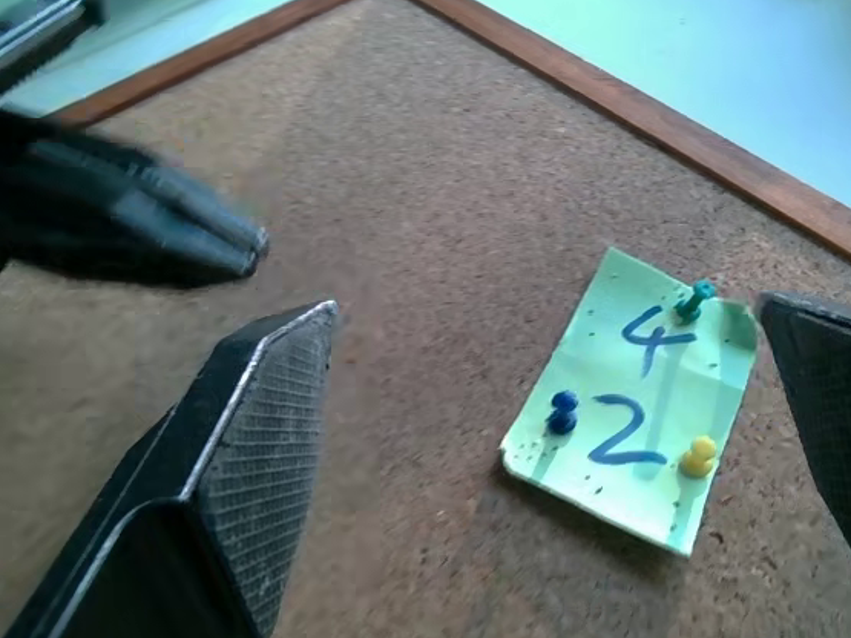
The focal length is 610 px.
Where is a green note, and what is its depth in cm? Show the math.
Pixel: (657, 388)
Endpoints: (551, 359), (727, 436)
Span in pixels = √((727 - 551)² + (436 - 359)²) = 192 px
Physical span ≈ 5.0 cm
Depth = focal length · physical span / span in pixels = 610 · 5.0 / 192 = 15.9 cm
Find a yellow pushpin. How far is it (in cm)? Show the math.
Pixel: (698, 459)
Endpoints: (688, 476), (711, 440)
Span in pixels = √((711 - 688)² + (476 - 440)²) = 43 px
Physical span ≈ 1.1 cm
Depth = focal length · physical span / span in pixels = 610 · 1.1 / 43 = 15.6 cm
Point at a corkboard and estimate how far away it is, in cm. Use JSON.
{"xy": [433, 189], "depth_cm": 21.7}
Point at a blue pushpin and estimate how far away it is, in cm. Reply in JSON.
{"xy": [561, 420], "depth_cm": 15.9}
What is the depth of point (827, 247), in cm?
19.1
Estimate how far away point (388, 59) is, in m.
0.27
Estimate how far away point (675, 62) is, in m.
0.26
